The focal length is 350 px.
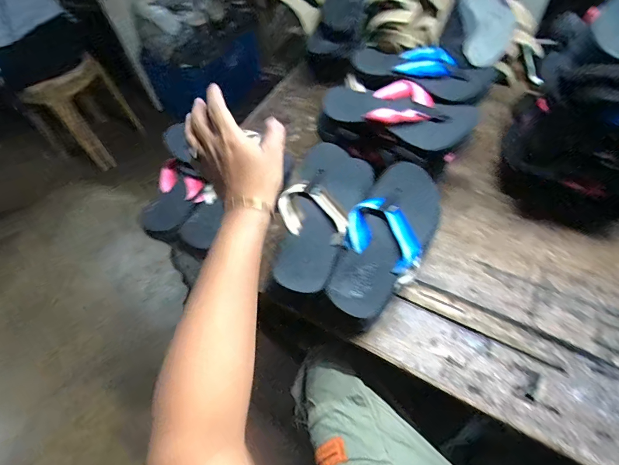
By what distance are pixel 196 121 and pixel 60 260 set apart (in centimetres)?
131.7

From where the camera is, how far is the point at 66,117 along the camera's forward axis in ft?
4.977

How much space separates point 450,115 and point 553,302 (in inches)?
12.61

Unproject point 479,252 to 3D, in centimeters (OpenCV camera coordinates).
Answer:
(27.9, 3.2, 57.6)

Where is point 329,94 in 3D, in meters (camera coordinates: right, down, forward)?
(0.035, -0.241, 0.617)

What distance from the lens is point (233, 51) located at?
1.819 m

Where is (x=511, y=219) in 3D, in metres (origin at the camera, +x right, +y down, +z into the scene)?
(0.346, -0.021, 0.601)

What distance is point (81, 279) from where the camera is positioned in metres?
1.387

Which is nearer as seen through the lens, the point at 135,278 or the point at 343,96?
the point at 343,96

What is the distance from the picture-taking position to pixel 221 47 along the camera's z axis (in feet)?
5.822

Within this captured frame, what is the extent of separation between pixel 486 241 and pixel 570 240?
0.429 ft

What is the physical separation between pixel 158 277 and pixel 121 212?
0.377 m

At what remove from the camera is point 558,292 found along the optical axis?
528mm

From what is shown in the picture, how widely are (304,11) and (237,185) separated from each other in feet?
1.818

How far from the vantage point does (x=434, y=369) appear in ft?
1.592

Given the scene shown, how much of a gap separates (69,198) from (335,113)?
1.353 meters

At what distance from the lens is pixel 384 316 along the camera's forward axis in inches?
20.80

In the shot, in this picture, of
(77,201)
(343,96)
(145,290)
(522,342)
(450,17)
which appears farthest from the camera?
(77,201)

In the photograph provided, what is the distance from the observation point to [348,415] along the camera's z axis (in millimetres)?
511

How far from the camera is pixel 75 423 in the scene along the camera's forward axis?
3.657 feet

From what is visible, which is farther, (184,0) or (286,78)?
(184,0)

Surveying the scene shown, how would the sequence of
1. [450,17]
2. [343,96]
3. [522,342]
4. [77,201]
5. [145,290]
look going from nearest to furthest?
[522,342] → [343,96] → [450,17] → [145,290] → [77,201]

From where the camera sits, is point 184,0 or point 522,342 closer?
point 522,342
